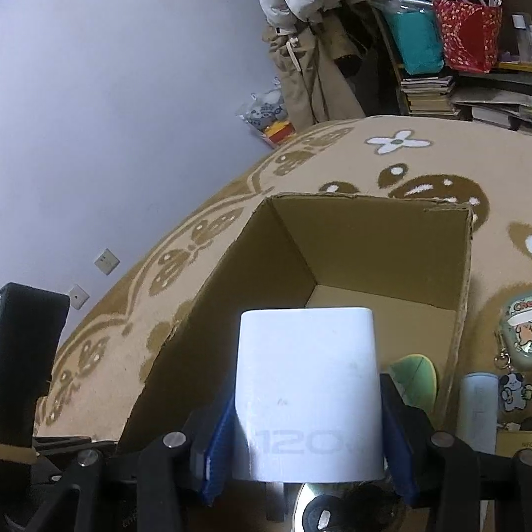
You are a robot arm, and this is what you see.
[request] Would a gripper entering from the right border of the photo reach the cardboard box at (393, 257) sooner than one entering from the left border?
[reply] yes
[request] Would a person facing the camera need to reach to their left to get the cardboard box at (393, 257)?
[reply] yes
